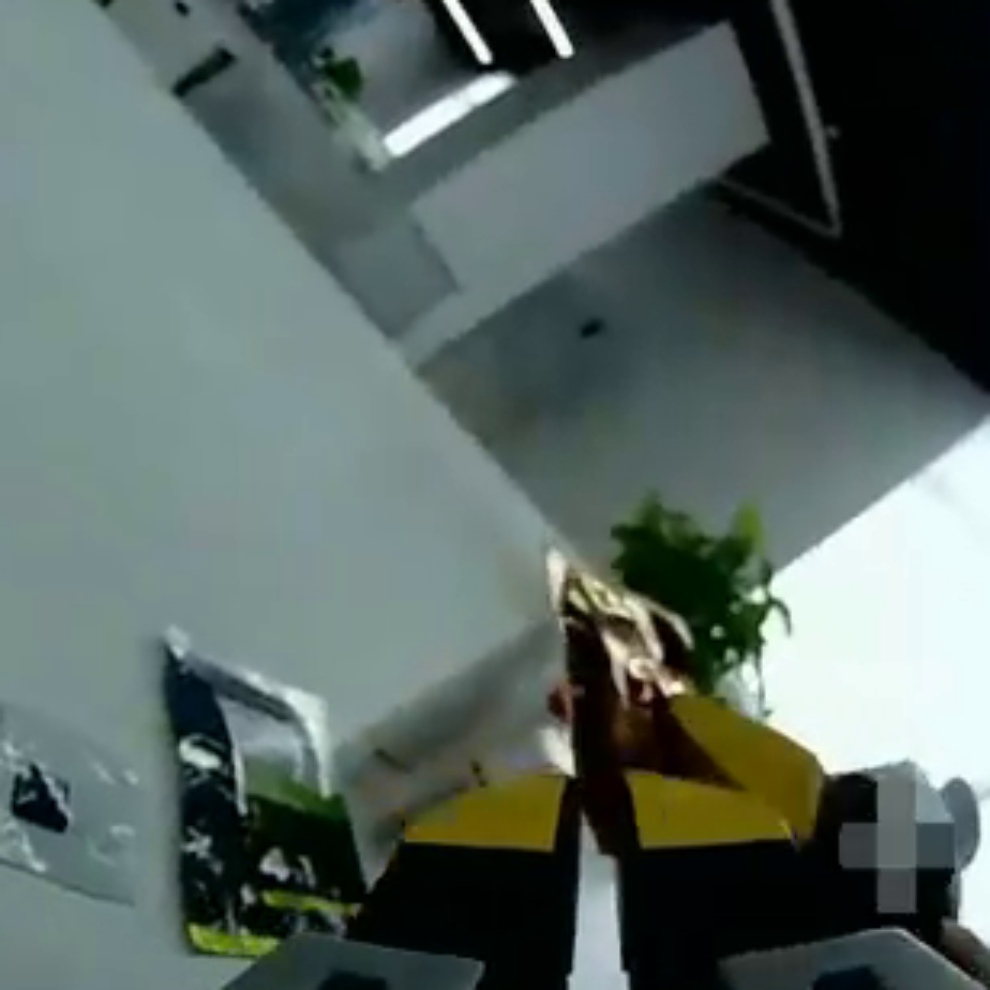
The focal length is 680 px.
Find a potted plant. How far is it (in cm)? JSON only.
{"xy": [705, 576], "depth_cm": 110.0}
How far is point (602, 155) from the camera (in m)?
2.670
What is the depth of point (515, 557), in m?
1.097
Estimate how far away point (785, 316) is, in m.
3.084
